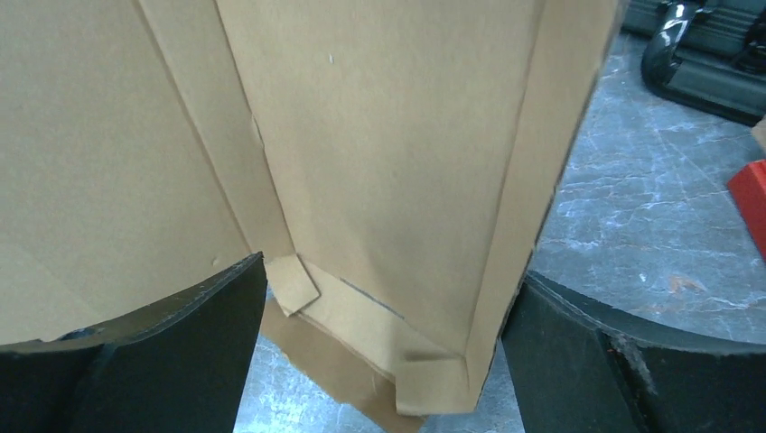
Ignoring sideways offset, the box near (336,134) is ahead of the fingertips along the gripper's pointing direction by 1.5 inches.
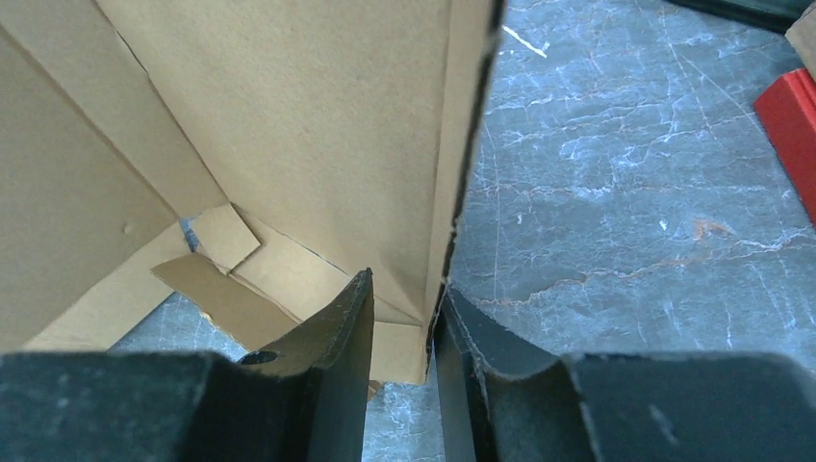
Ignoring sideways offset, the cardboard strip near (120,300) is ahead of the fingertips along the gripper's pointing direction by 0.8 inches.
